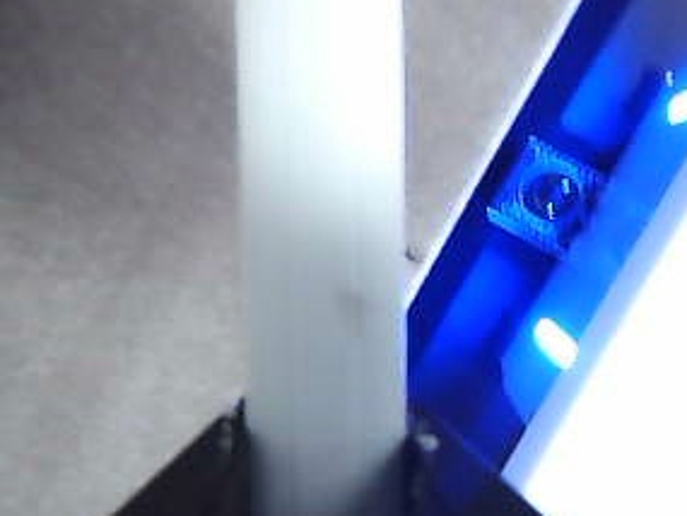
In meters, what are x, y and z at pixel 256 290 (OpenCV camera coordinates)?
(-0.009, 0.003, 0.115)

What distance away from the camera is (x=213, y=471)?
112 millimetres

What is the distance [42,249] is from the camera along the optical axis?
26.3cm

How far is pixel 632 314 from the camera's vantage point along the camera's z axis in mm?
274

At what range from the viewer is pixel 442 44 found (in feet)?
0.873

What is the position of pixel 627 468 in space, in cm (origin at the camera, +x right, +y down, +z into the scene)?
(7.0, 5.2, 27.4)

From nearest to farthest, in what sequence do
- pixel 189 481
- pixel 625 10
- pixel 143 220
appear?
pixel 189 481
pixel 143 220
pixel 625 10

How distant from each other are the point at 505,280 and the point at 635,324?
61.5 centimetres

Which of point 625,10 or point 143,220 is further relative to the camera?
point 625,10

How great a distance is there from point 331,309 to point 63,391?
0.551ft

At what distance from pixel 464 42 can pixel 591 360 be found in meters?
0.086

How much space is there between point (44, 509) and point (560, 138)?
0.688 meters

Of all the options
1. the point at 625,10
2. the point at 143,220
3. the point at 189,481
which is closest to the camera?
the point at 189,481

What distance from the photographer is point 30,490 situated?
10.50 inches

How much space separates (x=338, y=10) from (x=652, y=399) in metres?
0.190

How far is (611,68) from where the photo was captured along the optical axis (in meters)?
0.885

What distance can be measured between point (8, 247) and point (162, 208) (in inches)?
1.50

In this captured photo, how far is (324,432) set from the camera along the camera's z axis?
115 millimetres

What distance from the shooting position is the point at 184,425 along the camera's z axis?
0.879ft

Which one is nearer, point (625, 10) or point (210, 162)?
point (210, 162)

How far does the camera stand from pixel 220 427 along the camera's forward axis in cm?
12.4

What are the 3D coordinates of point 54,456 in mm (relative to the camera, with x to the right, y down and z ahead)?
(-70, 48, 267)
